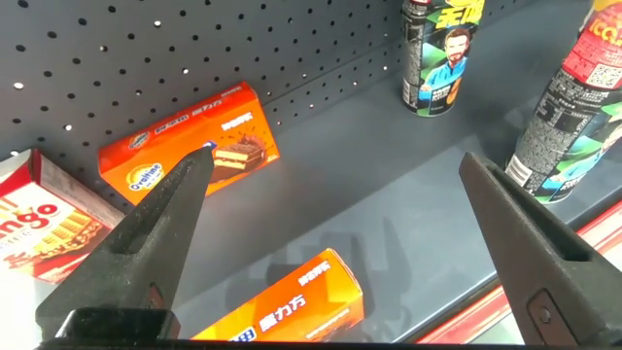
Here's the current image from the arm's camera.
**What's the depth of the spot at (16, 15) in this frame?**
About 23.4 cm

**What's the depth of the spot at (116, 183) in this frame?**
About 32.6 cm

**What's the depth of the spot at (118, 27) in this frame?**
About 27.0 cm

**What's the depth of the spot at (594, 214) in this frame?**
About 32.4 cm

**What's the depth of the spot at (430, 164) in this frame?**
About 37.8 cm

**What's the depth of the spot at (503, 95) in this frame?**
About 43.1 cm

